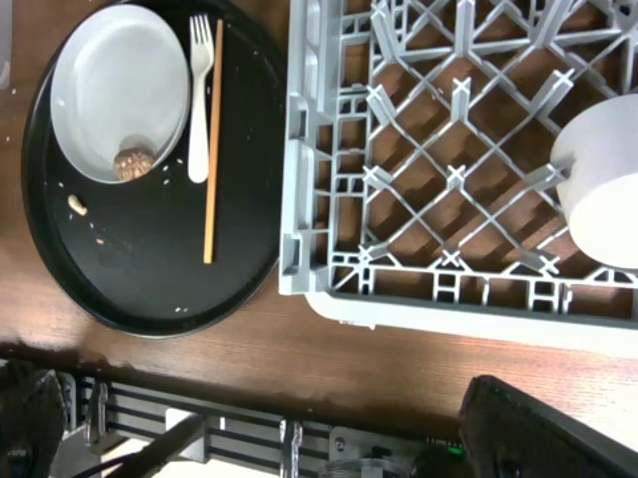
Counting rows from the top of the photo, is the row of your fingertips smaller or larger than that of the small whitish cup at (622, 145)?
larger
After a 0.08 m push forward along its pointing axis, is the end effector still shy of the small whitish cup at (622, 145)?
yep
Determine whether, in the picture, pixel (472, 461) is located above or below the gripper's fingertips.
below
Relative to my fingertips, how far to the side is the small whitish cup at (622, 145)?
right by 0.188 m
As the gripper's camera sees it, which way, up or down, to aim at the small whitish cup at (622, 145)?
up
